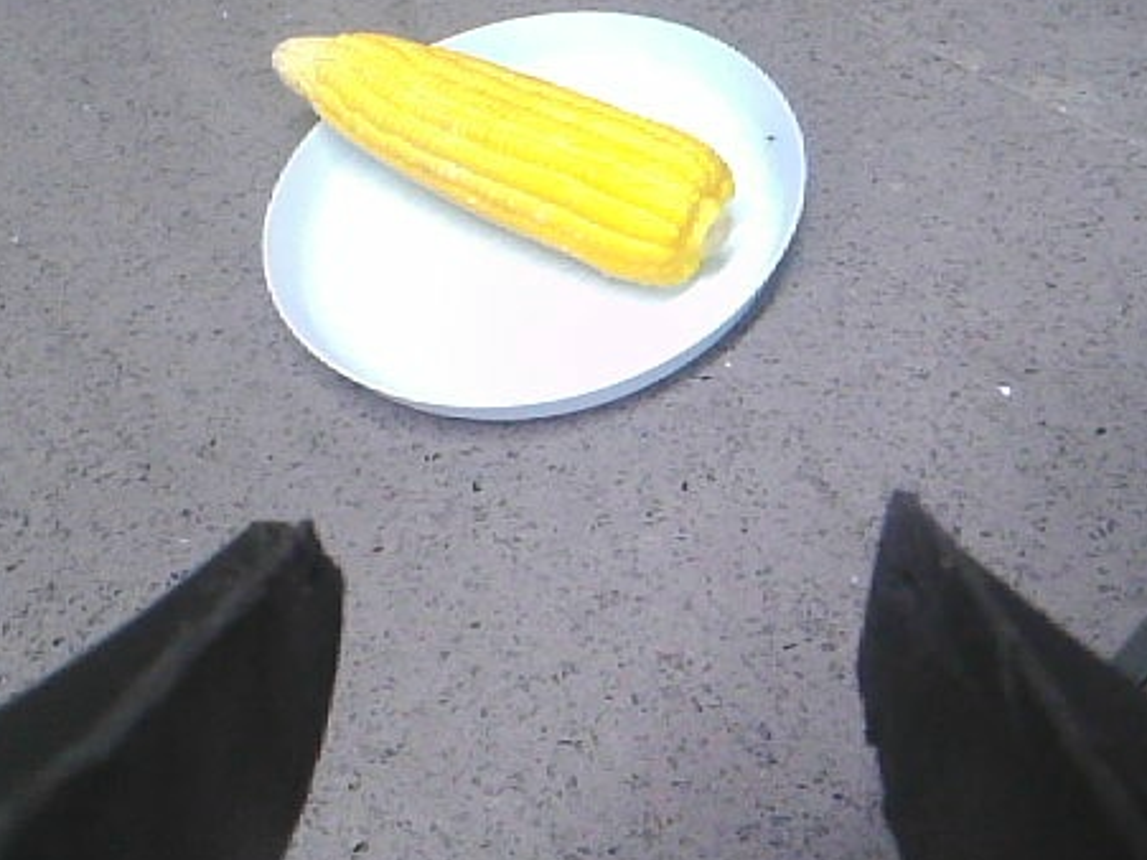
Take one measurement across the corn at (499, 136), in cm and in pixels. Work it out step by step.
Physical size ≈ 4.7 cm
Edge pixels: (473, 211), (522, 75)
Size in pixels = sqrt((522 - 473)^2 + (211 - 75)^2) = 145 px
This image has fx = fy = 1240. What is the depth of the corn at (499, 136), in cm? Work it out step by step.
Depth = focal length * physical size / size in pixels = 1240 * 4.7 / 145 = 40.2 cm
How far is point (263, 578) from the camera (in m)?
0.101
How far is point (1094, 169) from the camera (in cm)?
40.5
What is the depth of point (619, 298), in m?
0.397
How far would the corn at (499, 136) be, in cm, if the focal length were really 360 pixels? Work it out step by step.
Depth = focal length * physical size / size in pixels = 360 * 4.7 / 145 = 11.7 cm
